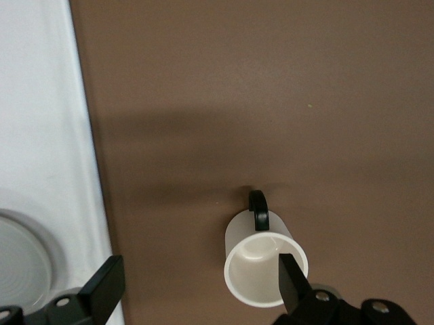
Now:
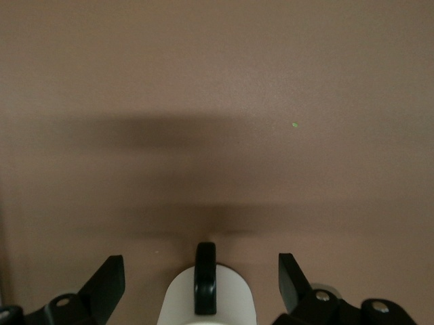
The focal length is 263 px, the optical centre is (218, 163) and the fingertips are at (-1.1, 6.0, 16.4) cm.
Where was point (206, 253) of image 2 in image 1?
[258, 195]
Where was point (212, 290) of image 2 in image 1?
[266, 216]
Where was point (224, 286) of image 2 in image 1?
[272, 216]
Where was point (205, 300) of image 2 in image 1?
[261, 222]
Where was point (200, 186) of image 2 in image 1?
[244, 154]
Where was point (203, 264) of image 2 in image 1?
[258, 201]
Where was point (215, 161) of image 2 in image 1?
[252, 136]
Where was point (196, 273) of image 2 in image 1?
[254, 207]
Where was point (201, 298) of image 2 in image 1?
[258, 221]
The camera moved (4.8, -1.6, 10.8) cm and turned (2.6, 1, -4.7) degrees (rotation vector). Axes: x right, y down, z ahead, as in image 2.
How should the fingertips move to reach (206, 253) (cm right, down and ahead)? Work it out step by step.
Match in image 1: (258, 195)
Lens distortion: small
Corrected for the turn = (258, 195) rotated by (-2.6, -1, 4.7) degrees = (250, 210)
Shift in x = 250 - 206 = 44 px
Pixels from centre = 250 - 218 = 32 px
Depth = (focal length * move right - pixels from centre * move ahead) / shift = (263 * 4.8 - 32 * 10.8) / 44 = (1262.4 - 345.6) / 44 = 916.8 / 44 = 20.8 cm
Right of the camera = (x - centre x) * depth / focal length = (206 - 218) * 20.8 / 263 = -0.9 cm
Down from the camera = (y - centre y) * depth / focal length = (253 - 163) * 20.8 / 263 = 7.1 cm
From the fingertips = (right, down, depth) - fingertips = (-0.9, 7.1, 20.8) - (-1.1, 6.0, 16.4) = (0.2, 1.1, 4.4) cm
Between the fingers? no
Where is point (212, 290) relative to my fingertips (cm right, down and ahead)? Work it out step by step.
Match in image 1: (266, 216)
Lens distortion: small
Corrected for the turn = (266, 216) rotated by (-2.6, -1, 4.7) degrees = (257, 232)
Shift in y = 232 - 290 = -58 px
Pixels from centre = 232 - 163 = 69 px
Depth = (focal length * move down - pixels from centre * move ahead) / shift = (263 * (-1.6) - 69 * 10.8) / (-58) = (-420.8 - 745.2) / (-58) = -1166 / (-58) = 20.1 cm
Right of the camera: about -0.5 cm
Down from the camera: about 9.9 cm
From the fingertips = (right, down, depth) - fingertips = (-0.5, 9.9, 20.1) - (-1.1, 6.0, 16.4) = (0.6, 3.9, 3.7) cm
Between the fingers? no
